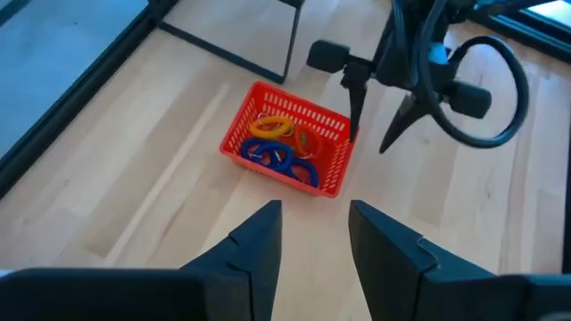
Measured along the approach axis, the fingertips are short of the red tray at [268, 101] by 31 cm.
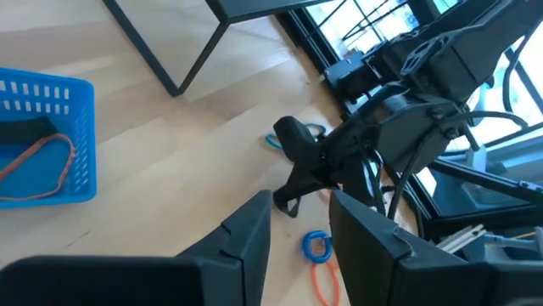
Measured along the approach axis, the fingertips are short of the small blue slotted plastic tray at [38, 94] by 15 cm.
